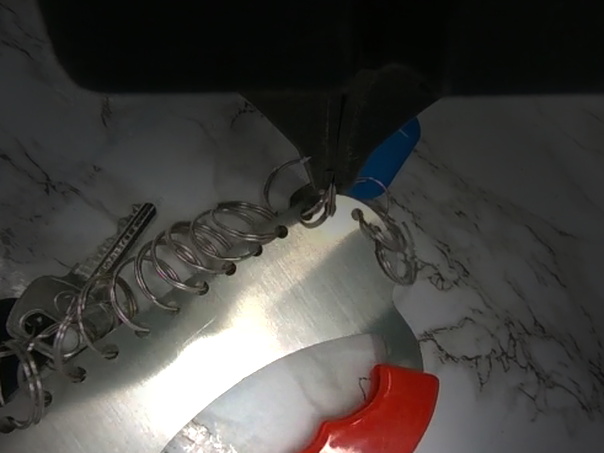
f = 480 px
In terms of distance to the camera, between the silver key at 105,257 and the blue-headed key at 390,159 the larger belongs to the blue-headed key.
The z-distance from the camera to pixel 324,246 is 6.4 inches.
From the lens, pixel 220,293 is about 5.8 inches away.
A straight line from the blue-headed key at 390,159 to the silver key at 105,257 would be 4.0 inches long.
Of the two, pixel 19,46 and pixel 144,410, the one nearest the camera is pixel 144,410.
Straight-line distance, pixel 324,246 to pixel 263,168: 1.4 inches.
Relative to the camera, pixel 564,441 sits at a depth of 6.9 inches.
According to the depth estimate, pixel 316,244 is 6.4 inches from the camera.
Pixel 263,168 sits 6.7 inches from the camera.
